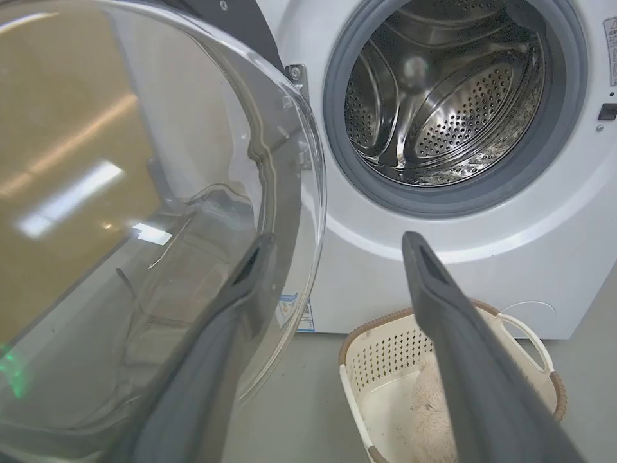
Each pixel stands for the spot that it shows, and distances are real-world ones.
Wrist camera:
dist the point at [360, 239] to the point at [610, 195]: 37.9 cm
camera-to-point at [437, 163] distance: 79.4 cm
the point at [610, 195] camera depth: 39.5 cm
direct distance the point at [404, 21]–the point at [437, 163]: 34.0 cm
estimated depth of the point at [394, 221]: 50.9 cm
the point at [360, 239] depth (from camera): 53.4 cm
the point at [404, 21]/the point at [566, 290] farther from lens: The point at [404, 21]
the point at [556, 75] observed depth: 35.4 cm
